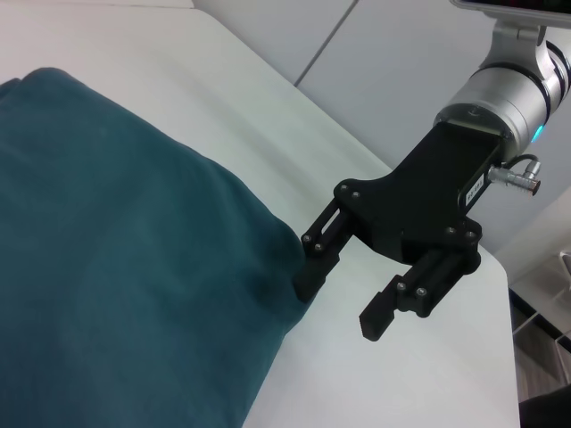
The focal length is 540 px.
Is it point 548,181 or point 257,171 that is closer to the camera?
point 257,171

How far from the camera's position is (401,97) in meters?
0.775

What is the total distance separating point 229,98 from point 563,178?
0.467 meters

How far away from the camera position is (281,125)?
0.656 meters

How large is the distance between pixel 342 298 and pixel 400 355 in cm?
6.4

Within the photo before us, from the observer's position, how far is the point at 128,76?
511 mm

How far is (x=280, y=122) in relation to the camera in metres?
0.661

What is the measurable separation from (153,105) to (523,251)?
218.4cm

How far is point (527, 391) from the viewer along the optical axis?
7.005 ft

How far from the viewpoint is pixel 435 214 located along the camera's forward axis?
0.944ft

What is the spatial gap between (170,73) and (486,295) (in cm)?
44.0

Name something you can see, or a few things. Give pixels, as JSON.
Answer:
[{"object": "shirt", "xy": [108, 267]}]

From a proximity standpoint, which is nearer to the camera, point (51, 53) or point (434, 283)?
point (434, 283)

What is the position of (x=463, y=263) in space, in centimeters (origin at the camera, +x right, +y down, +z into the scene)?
(9.4, 2.3, 27.8)

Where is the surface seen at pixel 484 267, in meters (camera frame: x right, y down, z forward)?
(0.269, 0.066, 0.716)

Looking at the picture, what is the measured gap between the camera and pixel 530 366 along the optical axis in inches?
91.00

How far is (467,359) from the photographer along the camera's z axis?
0.502 meters

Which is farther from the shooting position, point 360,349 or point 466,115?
point 360,349
